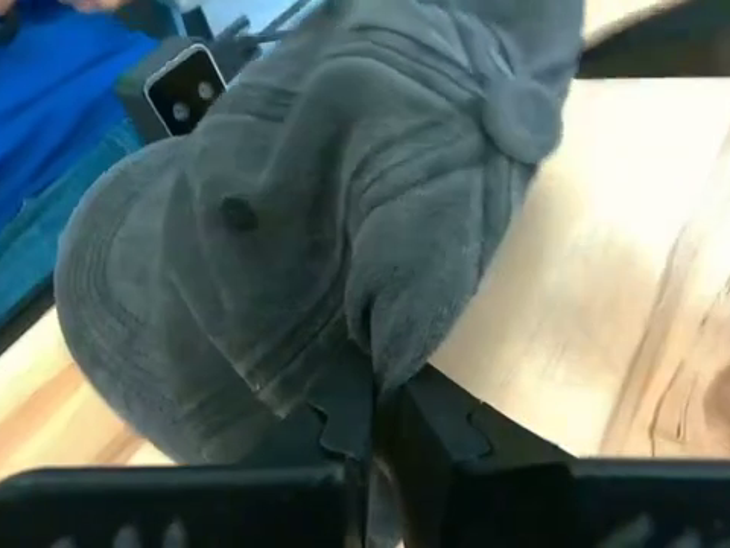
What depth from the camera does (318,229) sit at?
10.3 cm

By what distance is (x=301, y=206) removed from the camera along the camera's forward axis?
0.341ft

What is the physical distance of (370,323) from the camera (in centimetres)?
9.5

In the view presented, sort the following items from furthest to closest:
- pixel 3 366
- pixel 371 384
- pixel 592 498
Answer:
pixel 3 366, pixel 371 384, pixel 592 498

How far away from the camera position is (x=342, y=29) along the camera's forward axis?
10.3cm

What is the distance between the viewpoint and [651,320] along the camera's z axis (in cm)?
16.9

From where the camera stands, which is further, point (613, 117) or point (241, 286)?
point (613, 117)

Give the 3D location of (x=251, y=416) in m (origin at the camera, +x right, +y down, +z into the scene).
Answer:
(-0.025, 0.032, 0.108)

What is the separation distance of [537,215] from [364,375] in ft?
0.468

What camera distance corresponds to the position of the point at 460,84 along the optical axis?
0.099 meters

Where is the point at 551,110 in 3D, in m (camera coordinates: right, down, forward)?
(0.038, -0.033, 0.103)

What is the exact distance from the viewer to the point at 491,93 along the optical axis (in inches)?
3.89

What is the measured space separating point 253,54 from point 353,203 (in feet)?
0.728

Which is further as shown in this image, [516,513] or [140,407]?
[140,407]

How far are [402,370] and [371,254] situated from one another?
2.2 centimetres

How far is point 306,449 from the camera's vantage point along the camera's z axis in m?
0.060

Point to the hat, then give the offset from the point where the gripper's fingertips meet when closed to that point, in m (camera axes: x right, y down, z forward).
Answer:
(294, 229), offset (-0.018, -0.028, -0.005)

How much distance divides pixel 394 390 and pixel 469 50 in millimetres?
69
